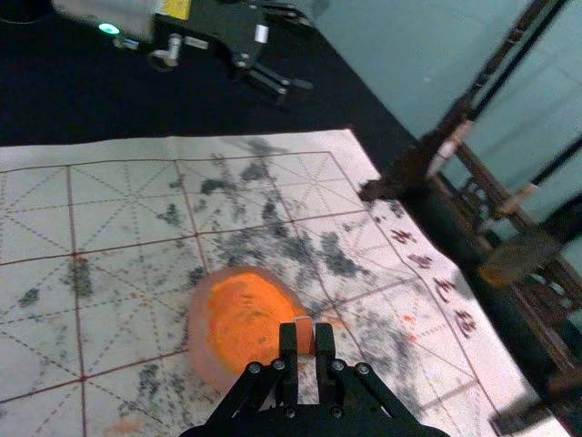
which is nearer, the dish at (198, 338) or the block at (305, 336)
the block
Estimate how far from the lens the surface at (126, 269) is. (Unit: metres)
0.29m
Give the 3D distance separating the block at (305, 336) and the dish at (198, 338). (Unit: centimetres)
13cm
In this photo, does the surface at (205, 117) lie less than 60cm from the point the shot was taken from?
yep
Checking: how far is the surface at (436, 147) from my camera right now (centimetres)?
36cm
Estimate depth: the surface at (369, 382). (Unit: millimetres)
126mm
